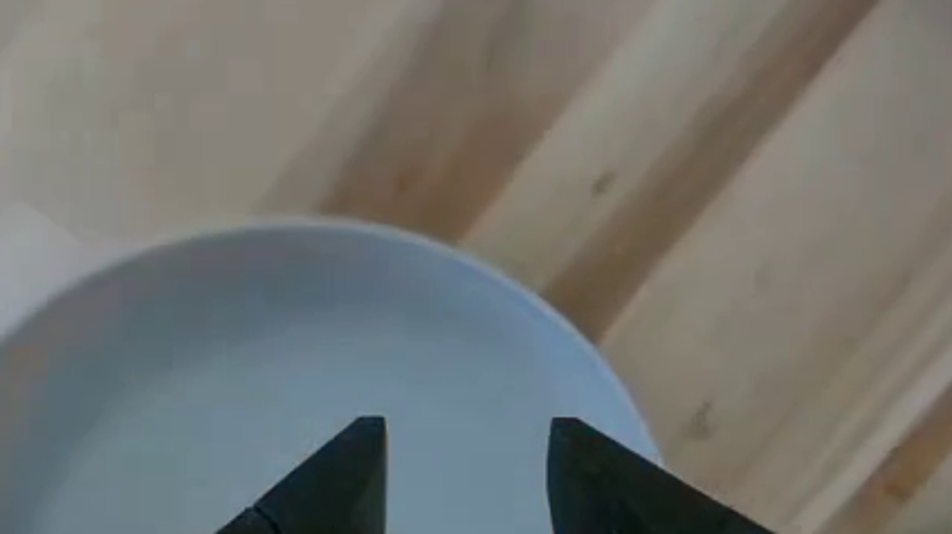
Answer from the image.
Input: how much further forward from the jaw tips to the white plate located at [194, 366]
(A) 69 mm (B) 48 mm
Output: A
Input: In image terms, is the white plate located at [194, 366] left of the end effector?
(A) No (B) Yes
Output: B
